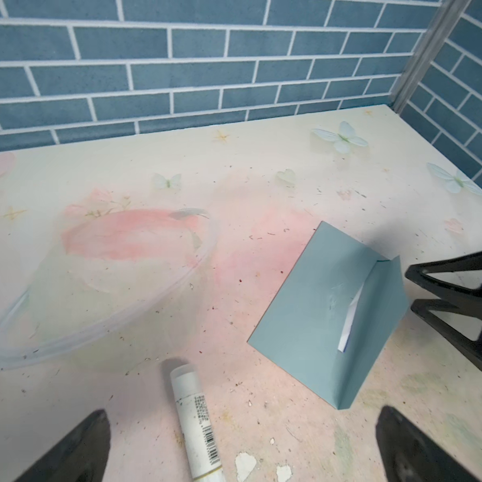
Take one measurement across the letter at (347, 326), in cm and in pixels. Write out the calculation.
Physical size ≈ 8.2 cm
Endpoints: (340, 351), (357, 291)
Size in the image = √((357 − 340)² + (351 − 291)²) = 62 px
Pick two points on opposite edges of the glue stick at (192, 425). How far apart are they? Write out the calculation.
Physical size ≈ 2.4 cm
Endpoints: (181, 428), (210, 421)
Size in the image = √((210 − 181)² + (428 − 421)²) = 30 px
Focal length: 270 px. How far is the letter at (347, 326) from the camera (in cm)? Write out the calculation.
Distance = focal length × physical size ÷ size in the image = 270 × 8.2 ÷ 62 = 35.7 cm
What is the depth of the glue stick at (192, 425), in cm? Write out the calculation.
Distance = focal length × physical size ÷ size in the image = 270 × 2.4 ÷ 30 = 21.6 cm
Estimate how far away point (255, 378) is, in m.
0.28
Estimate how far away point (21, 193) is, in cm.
35.2
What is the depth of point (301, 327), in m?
0.32
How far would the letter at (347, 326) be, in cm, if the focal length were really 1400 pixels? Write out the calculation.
Distance = focal length × physical size ÷ size in the image = 1400 × 8.2 ÷ 62 = 185.2 cm
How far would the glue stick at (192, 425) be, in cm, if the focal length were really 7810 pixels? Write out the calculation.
Distance = focal length × physical size ÷ size in the image = 7810 × 2.4 ÷ 30 = 624.8 cm
